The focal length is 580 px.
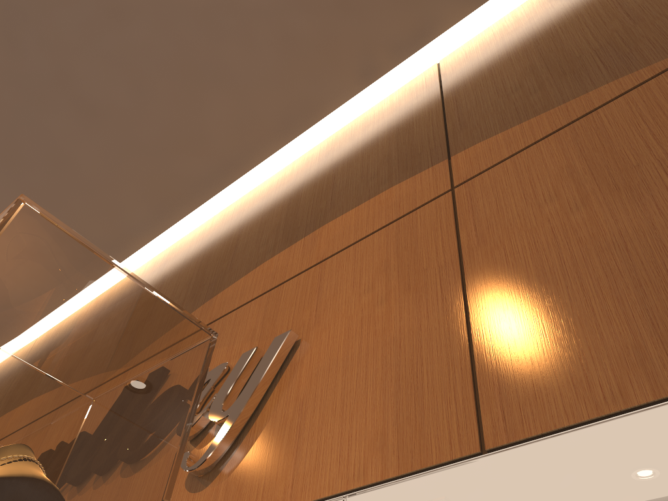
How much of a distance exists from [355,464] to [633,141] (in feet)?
2.87

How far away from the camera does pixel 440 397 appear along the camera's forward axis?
1119 millimetres

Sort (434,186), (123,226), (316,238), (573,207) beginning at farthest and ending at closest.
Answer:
1. (123,226)
2. (316,238)
3. (434,186)
4. (573,207)

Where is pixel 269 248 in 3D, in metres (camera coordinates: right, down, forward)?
(-0.23, -0.01, 2.05)

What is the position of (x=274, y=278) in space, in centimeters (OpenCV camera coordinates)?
(-19, 9, 188)

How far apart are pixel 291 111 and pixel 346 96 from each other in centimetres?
22

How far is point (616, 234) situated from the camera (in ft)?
3.54

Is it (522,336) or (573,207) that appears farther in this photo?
(573,207)

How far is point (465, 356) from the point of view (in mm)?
1140

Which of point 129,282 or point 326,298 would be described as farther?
point 326,298

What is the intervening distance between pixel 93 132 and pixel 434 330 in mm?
1755

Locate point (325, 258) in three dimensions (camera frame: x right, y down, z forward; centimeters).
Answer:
(-3, 2, 175)

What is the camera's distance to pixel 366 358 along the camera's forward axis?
133 cm

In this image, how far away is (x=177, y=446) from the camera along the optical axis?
88 cm

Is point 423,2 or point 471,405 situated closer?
point 471,405

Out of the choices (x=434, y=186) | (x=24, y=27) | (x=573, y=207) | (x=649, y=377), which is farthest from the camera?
(x=24, y=27)

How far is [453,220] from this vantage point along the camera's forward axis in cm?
144

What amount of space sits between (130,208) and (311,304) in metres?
1.35

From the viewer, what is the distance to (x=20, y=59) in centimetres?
216

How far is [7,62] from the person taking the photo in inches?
85.5

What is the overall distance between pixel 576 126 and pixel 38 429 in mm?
1238

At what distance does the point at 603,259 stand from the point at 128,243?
7.41ft

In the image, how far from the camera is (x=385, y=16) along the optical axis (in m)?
1.94
